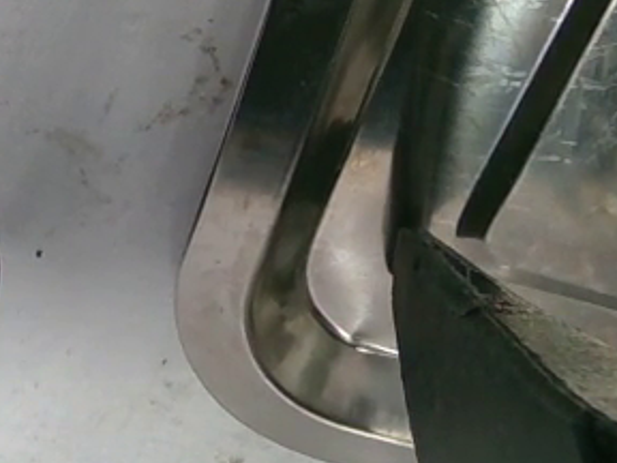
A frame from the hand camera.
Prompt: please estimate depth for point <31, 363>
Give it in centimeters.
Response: It's about 17.1 centimeters away.

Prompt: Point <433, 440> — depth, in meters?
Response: About 0.123 meters.

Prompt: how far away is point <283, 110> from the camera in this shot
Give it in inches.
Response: It's 5.2 inches away.

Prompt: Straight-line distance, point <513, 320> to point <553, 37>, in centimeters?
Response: Close to 4.6 centimeters.

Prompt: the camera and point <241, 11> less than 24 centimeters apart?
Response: Yes

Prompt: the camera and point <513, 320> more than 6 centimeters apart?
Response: Yes

